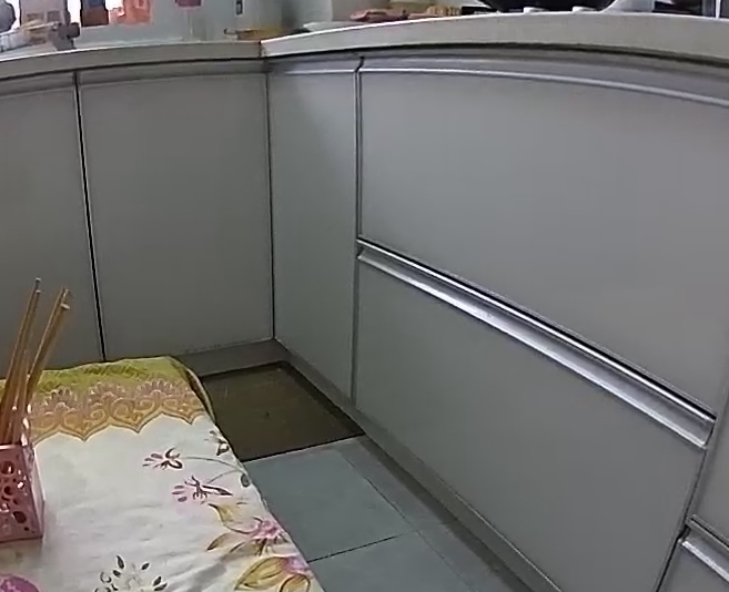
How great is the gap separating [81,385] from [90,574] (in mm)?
363

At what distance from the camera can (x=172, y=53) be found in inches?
51.38

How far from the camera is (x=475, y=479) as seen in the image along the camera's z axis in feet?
3.23

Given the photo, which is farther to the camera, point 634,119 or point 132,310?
point 132,310

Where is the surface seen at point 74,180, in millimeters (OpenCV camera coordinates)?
(-567, -254, 1285)

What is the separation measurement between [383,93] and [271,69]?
1.451 feet

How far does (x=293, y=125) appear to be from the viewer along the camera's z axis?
1.36 m

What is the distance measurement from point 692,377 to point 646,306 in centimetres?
8.9

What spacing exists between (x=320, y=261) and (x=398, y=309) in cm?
28.5

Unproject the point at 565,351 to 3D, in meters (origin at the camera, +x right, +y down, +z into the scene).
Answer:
(0.242, 0.058, 0.797)

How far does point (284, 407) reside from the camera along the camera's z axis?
1.46m

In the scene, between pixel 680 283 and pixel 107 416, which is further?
pixel 107 416

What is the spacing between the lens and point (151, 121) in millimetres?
1337

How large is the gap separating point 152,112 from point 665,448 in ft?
3.71

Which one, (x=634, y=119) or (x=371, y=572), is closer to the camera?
(x=634, y=119)

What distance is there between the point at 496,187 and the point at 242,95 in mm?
749

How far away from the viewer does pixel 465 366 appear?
97.4 centimetres

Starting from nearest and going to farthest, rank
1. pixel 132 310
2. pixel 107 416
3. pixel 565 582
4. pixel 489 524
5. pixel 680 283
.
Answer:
pixel 680 283, pixel 107 416, pixel 565 582, pixel 489 524, pixel 132 310

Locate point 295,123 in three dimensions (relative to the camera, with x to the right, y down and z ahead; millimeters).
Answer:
(-127, -351, 1350)

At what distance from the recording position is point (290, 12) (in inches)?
72.97

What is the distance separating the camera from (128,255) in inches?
54.57

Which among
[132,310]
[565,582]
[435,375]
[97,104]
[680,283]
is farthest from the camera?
[132,310]

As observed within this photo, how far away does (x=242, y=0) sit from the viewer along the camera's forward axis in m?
1.80
